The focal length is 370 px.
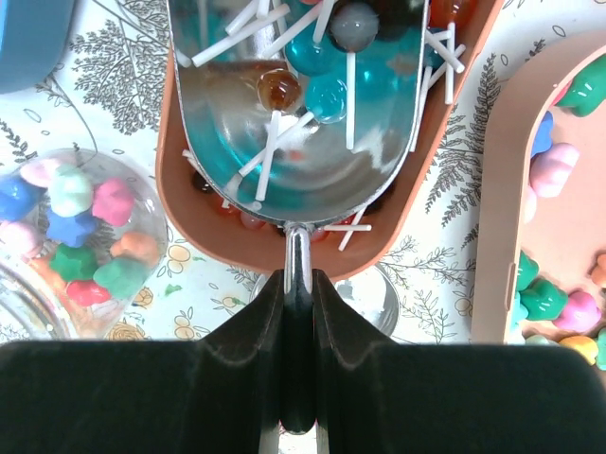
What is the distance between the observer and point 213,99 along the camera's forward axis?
0.379 ft

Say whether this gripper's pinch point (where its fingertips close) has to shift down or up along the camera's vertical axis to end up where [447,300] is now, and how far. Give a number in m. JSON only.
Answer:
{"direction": "down", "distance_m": 0.022}

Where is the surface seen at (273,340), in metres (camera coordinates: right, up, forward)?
(-0.007, -0.024, 0.082)

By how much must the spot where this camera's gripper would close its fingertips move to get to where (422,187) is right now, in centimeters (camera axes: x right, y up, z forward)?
(6.2, 4.1, 4.0)

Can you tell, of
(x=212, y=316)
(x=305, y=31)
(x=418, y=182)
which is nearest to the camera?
(x=305, y=31)

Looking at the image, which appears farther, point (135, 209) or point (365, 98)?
point (135, 209)

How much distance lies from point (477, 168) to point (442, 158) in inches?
0.73

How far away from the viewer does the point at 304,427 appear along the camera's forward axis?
0.332 ft

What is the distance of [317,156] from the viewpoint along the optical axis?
120mm

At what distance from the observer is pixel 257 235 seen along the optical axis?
18.3 centimetres

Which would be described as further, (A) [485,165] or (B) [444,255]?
(B) [444,255]

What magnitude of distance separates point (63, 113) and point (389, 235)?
0.551 ft

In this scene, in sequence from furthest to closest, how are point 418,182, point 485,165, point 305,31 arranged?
1. point 485,165
2. point 418,182
3. point 305,31

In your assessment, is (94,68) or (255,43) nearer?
(255,43)

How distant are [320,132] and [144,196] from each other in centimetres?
11.5

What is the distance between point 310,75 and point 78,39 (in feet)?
0.406

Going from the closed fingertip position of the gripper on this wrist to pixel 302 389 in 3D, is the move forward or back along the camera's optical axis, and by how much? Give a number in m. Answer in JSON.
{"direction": "back", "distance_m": 0.046}

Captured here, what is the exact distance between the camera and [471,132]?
0.576 ft

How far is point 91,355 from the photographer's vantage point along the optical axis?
0.033m

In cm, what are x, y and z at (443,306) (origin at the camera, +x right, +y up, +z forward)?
(8.4, -4.5, 22.2)

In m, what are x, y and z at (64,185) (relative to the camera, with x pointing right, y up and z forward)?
(-0.107, 0.020, 0.165)

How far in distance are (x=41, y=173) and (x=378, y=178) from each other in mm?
156

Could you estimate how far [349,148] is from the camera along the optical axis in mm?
120

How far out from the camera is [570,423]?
0.030 m

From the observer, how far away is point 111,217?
179 mm

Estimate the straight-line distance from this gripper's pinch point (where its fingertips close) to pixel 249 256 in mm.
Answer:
31

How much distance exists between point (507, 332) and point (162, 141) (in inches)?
6.76
